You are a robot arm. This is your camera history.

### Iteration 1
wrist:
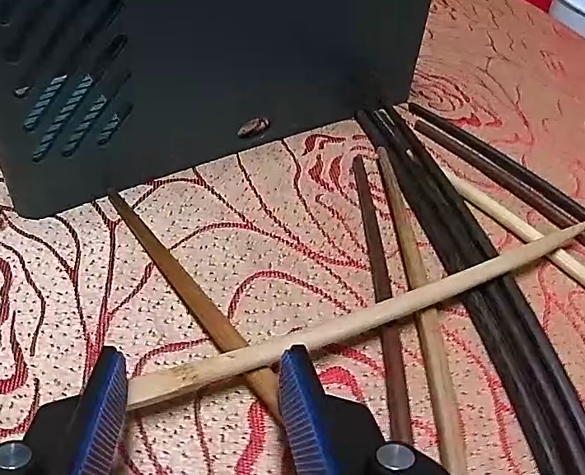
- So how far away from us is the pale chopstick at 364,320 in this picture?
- 0.160 m.

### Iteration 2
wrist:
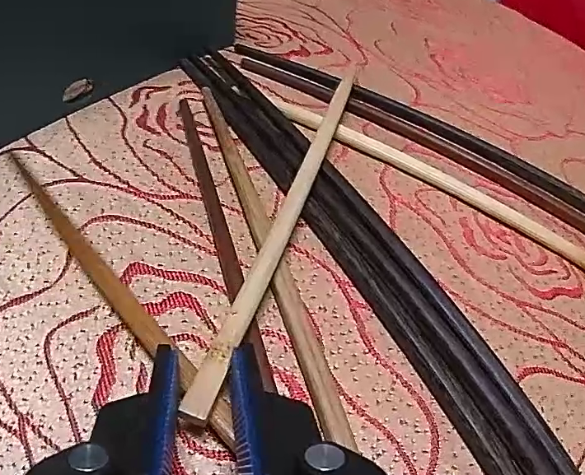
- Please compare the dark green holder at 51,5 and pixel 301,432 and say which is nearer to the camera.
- Pixel 301,432.

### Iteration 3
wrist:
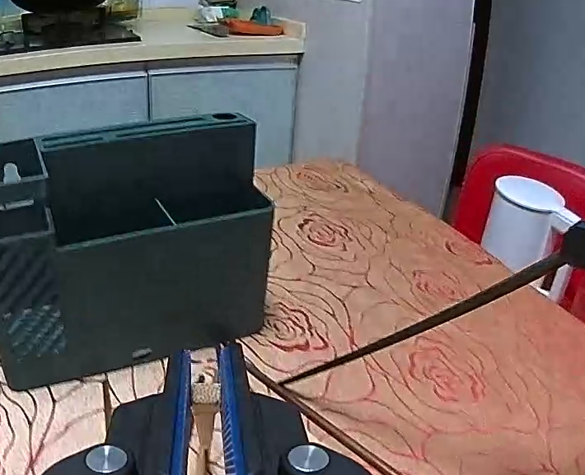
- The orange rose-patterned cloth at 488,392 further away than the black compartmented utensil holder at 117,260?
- Yes.
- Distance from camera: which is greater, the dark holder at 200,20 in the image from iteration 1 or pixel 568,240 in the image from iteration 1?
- Pixel 568,240 in the image from iteration 1.

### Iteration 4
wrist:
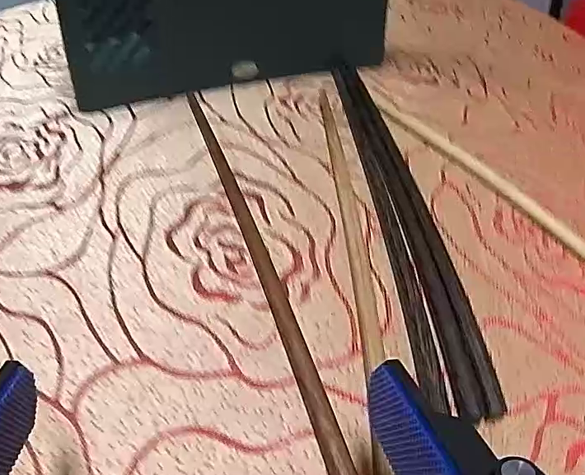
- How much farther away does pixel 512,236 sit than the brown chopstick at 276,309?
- 0.036 m.
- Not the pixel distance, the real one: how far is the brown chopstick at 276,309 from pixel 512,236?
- 0.115 m.
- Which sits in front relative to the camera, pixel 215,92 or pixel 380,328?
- Pixel 380,328.

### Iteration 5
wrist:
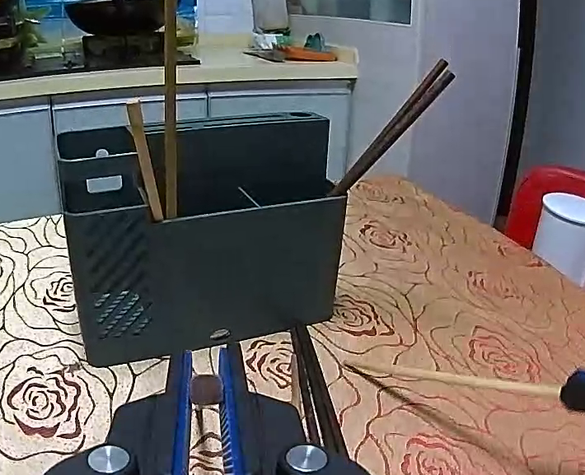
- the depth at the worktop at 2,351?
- 0.351 m.
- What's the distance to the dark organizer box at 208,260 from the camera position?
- 0.354 m.
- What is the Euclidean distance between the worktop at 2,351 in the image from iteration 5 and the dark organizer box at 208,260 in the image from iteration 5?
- 0.186 m.
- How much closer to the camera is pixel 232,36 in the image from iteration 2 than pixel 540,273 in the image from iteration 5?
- 0.274 m.

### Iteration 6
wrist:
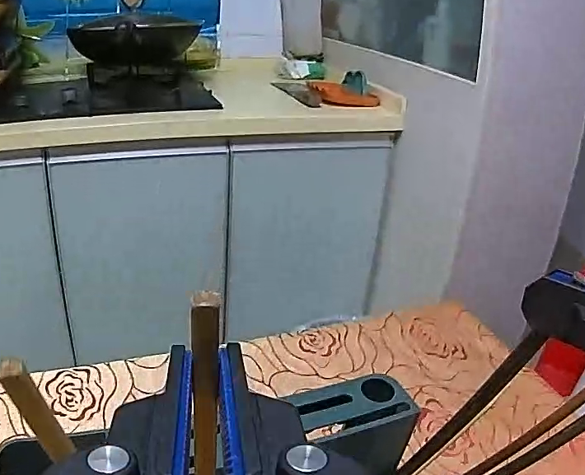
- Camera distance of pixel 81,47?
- 1.008 m.
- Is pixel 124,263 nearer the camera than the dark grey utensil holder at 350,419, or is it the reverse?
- The dark grey utensil holder at 350,419.
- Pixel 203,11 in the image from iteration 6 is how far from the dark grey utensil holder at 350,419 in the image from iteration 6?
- 1.369 m.
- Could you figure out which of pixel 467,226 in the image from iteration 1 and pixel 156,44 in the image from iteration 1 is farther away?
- Pixel 467,226 in the image from iteration 1.
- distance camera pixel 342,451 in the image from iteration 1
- 0.085 m.
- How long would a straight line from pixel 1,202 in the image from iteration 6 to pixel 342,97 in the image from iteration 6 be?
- 0.769 m.
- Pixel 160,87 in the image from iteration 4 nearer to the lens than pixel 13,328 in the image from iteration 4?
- No.
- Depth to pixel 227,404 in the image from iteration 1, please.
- 0.139 m.
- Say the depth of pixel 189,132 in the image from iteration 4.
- 0.264 m.
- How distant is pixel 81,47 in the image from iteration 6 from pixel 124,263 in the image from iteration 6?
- 0.497 m.
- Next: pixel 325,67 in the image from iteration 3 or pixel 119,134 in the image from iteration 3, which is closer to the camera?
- Pixel 119,134 in the image from iteration 3.
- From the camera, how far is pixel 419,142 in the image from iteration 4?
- 0.270 m.
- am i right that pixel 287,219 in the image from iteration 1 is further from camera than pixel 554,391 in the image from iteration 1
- Yes.
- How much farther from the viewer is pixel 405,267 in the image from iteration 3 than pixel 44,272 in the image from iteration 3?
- 0.239 m.
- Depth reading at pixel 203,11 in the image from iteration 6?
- 1.358 m.
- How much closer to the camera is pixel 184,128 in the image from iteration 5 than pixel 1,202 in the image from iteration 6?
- 0.523 m.
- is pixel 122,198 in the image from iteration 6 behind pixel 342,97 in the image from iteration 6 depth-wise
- No.
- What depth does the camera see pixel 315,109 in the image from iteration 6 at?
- 1.098 m.
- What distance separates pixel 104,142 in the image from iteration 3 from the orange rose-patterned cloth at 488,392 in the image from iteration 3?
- 0.342 m.
